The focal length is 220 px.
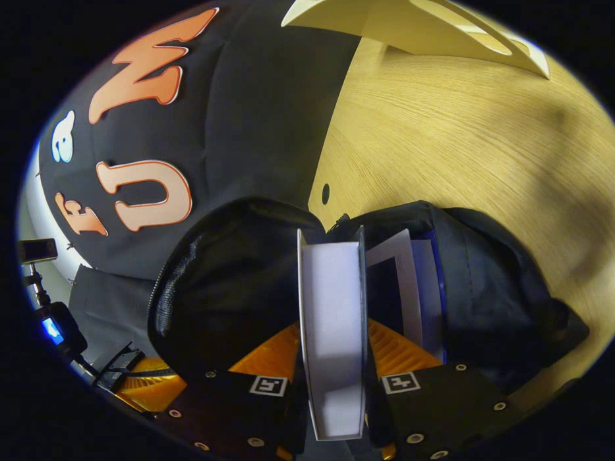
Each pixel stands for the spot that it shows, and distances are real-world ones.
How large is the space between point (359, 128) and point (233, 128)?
30.6 cm

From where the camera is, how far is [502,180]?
0.338ft

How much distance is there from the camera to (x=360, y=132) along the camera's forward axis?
1.089ft

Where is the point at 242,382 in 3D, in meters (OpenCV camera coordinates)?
(-0.029, 0.070, 0.062)

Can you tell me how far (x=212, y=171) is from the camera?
1.707 ft

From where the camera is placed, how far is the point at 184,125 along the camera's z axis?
1.272 feet

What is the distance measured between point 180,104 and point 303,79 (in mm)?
295

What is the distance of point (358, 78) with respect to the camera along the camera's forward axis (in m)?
0.318

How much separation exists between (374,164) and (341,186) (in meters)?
0.130

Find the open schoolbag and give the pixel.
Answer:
[497, 290]

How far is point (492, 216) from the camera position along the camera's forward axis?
0.378 ft

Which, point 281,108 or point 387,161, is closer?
point 387,161

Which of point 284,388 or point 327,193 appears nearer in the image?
point 284,388

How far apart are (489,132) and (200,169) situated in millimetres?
600

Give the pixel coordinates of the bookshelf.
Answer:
[418, 26]

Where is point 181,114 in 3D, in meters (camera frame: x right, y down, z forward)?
(-0.307, -0.312, 0.360)

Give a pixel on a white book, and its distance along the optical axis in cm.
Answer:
(333, 303), 11.2 cm

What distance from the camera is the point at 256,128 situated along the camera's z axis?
45.8 centimetres

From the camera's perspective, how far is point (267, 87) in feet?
1.228

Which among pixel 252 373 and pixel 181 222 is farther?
pixel 181 222
